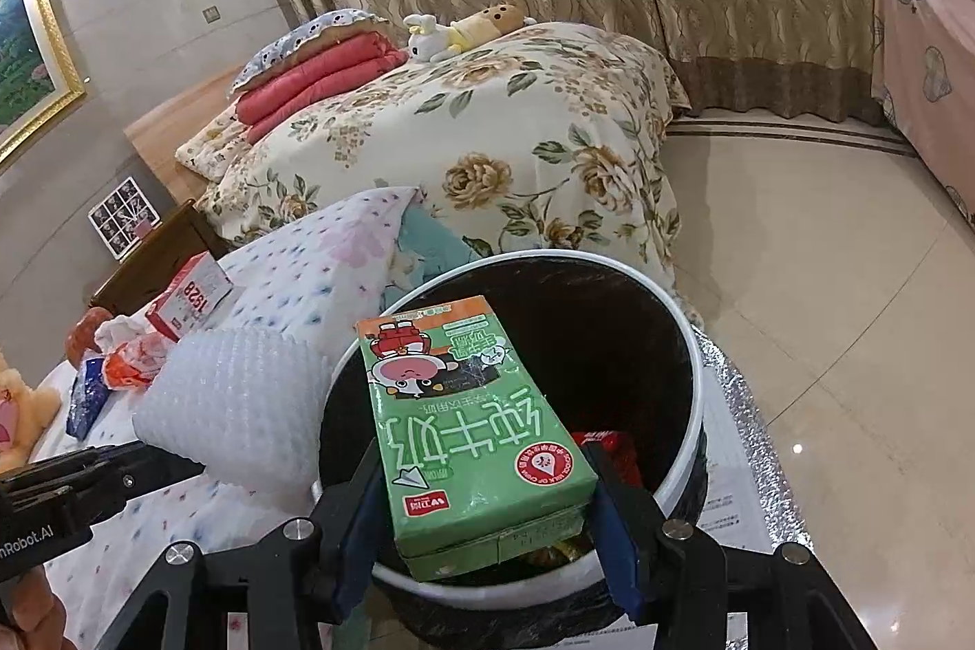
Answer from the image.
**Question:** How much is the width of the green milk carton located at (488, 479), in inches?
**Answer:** Close to 1.8 in.

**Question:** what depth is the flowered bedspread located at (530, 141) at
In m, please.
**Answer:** About 0.707 m.

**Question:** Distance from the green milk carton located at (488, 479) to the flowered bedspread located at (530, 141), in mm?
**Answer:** roughly 733 mm

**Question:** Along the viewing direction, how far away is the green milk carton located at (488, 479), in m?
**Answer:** It's roughly 0.093 m from the lens.

